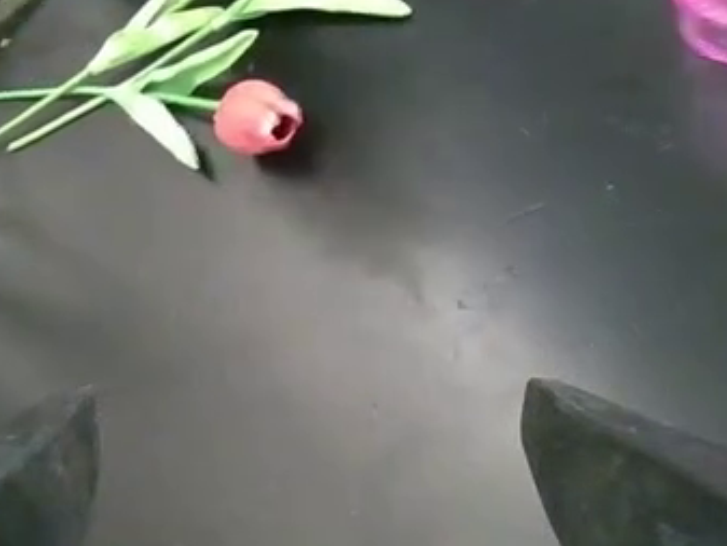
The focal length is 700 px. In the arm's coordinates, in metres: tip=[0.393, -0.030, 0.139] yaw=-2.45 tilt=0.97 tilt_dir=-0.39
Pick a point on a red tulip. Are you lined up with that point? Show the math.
Red tulip: at (259, 117)
Spot straight below the gripper: (556, 521)
Offset right in the image: about -0.086 m
Offset up in the image: about 0.171 m
Image right, in the arm's axes = (cos(yaw), sin(yaw)) = (cos(-2.45), sin(-2.45)) = (-0.770, -0.638)
Image up, in the arm's axes = (-sin(yaw), cos(yaw)) = (0.638, -0.770)
Move = offset right * image right + offset up * image up = -0.086 * (-0.770, -0.638) + 0.171 * (0.638, -0.770) = (0.175, -0.077) m
Goal = tip + move = (0.393, -0.030) + (0.175, -0.077) = (0.568, -0.107) m
Distance to move = sqrt(0.175^2 + (-0.077)^2) = 0.191 m
Lined up (within 0.02 m)? 0.191 >= 0.02, so no
